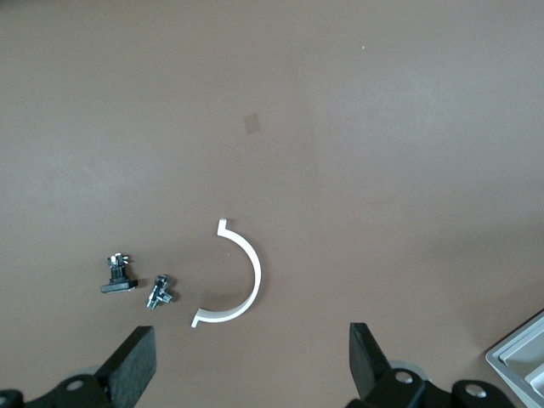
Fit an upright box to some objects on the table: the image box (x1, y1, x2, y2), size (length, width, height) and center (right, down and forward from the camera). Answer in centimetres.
- black metal connector: [101, 253, 138, 293], [6.5, 5.8, 1.8], [-26.3, 11.9, 57.0] cm
- white curved plastic part: [191, 218, 262, 327], [18.8, 9.4, 1.8], [-6.8, 12.9, 56.2] cm

